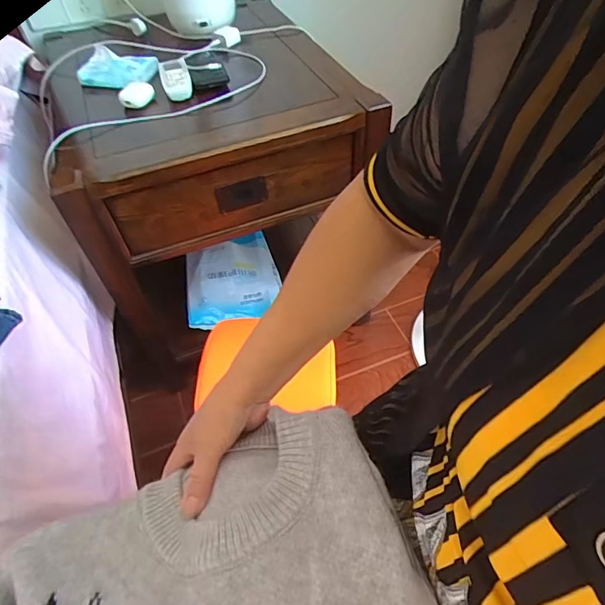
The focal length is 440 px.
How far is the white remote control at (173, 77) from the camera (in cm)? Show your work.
Edge pixels: (171, 60), (181, 102)
True size parallel to the image plane: about 8.1 cm
Size in the image = sqrt((181 - 171)^2 + (102 - 60)^2) = 43 px
Distance from the camera = focal length * true size / size in the image = 440 * 8.1 / 43 = 82.9 cm
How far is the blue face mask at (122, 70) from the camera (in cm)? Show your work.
Edge pixels: (81, 66), (157, 74)
True size parallel to the image plane: about 14.8 cm
Size in the image = sqrt((157 - 81)^2 + (74 - 66)^2) = 76 px
Distance from the camera = focal length * true size / size in the image = 440 * 14.8 / 76 = 85.7 cm
